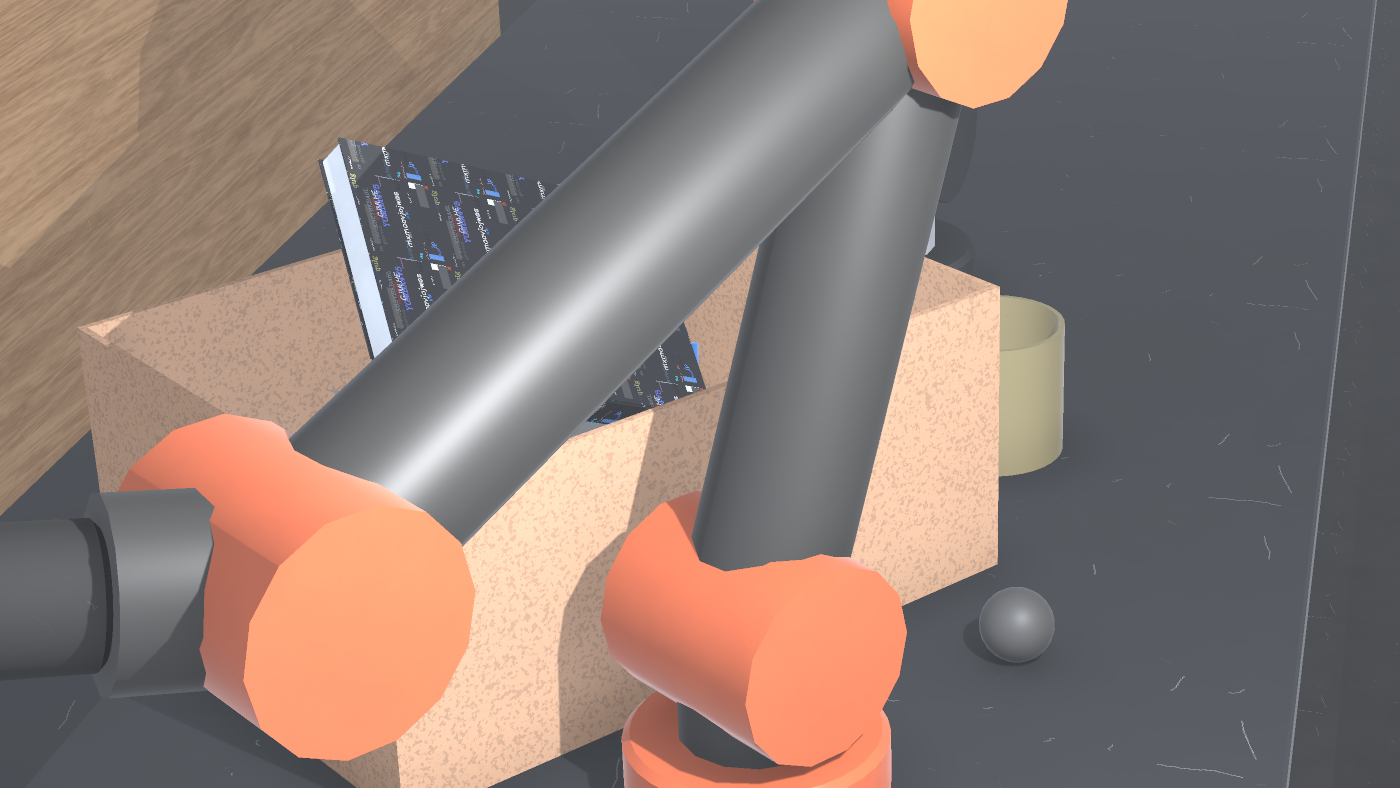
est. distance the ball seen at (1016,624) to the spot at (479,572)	0.30 meters
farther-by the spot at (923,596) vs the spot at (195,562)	0.54 meters
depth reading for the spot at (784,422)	1.28 meters
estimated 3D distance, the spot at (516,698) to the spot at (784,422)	0.21 meters
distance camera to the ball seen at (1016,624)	1.46 meters
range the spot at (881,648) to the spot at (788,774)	0.07 meters
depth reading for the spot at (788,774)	1.32 meters
